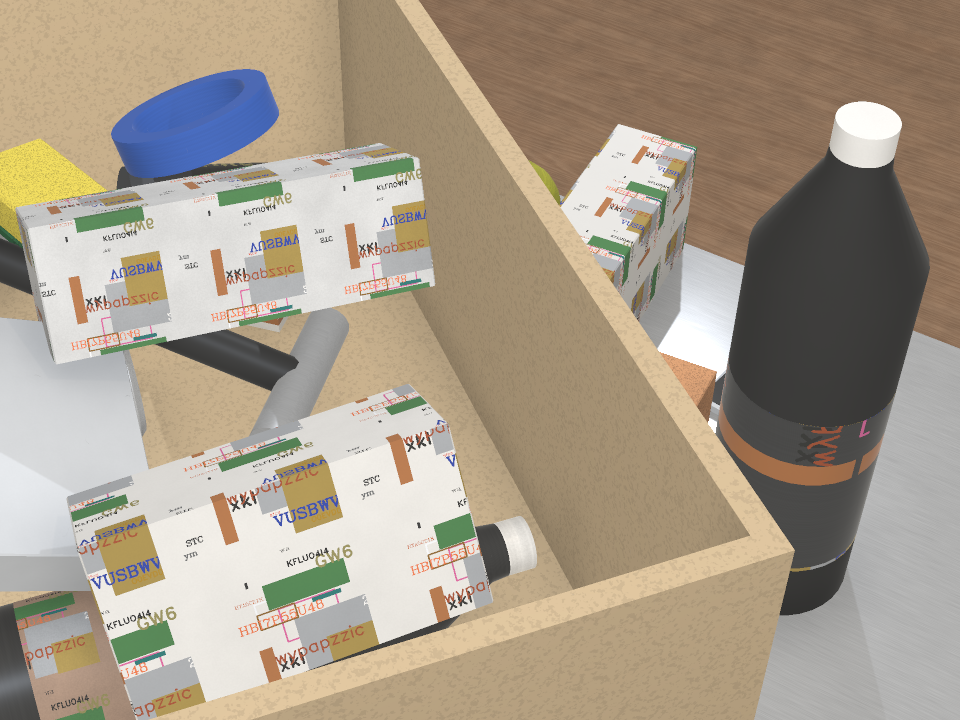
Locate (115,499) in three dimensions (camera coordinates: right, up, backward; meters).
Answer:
(-0.167, -0.064, -0.735)

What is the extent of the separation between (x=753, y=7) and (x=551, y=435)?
2418 millimetres

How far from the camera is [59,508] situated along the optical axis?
0.77 meters

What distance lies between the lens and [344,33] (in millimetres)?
1105

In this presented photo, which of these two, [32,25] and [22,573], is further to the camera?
[32,25]

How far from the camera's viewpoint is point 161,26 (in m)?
1.06

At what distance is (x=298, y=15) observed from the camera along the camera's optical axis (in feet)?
3.60

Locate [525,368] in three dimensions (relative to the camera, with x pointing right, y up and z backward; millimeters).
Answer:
(26, -5, -904)

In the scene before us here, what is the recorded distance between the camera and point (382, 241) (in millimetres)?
846

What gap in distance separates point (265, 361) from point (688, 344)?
0.29 meters

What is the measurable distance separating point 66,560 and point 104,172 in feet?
1.43

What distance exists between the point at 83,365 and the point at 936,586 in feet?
1.64

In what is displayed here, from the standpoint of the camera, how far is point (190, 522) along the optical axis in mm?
704

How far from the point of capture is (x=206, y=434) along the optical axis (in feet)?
3.29

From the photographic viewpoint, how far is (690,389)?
0.93 metres

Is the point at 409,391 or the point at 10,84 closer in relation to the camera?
the point at 409,391

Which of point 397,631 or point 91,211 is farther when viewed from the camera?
point 91,211

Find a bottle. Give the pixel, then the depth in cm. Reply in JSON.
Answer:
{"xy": [824, 345], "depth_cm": 76.9}
